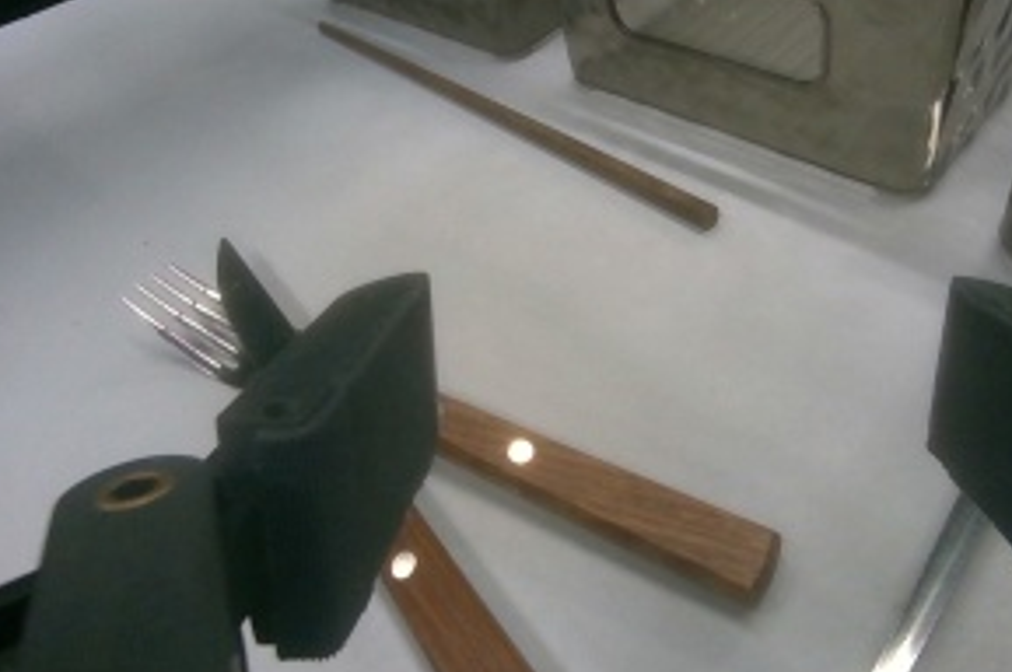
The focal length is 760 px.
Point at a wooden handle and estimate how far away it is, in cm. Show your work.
Location: (702, 540)
Edges: (589, 527), (615, 466)
Span in pixels = √((615 - 589)² + (527 - 466)²) = 66 px
True span ≈ 1.4 cm
Depth = focal length · true span / span in pixels = 760 · 1.4 / 66 = 16.1 cm
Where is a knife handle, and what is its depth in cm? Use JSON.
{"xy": [474, 656], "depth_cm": 15.0}
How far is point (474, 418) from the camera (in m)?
0.19
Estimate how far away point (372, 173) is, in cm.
28.8
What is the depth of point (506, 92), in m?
0.31
